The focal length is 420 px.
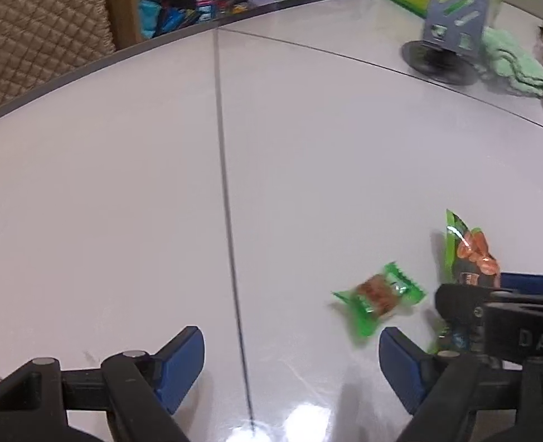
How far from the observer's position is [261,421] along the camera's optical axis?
184mm

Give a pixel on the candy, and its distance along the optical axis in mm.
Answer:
(379, 296), 207 mm

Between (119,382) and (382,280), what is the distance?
0.159 metres

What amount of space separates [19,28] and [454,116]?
0.871m

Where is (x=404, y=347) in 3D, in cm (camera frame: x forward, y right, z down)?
(11.7, 4.0, 3.8)

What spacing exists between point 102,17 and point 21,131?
671 millimetres

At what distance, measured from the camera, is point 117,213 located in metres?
0.256

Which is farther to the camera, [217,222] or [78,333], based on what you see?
[217,222]

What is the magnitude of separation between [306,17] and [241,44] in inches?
4.10

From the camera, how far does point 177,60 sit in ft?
1.219

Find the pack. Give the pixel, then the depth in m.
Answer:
(468, 251), 0.212 m

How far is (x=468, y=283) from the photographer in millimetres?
184

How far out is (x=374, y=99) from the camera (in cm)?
34.4

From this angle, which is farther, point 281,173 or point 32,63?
point 32,63

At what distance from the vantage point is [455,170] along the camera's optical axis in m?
0.296

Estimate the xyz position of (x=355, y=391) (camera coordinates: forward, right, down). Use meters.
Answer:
(0.194, 0.042, 0.086)

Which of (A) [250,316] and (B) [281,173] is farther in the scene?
(B) [281,173]

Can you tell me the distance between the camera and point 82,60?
0.859 metres

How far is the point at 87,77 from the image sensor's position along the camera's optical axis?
0.354m
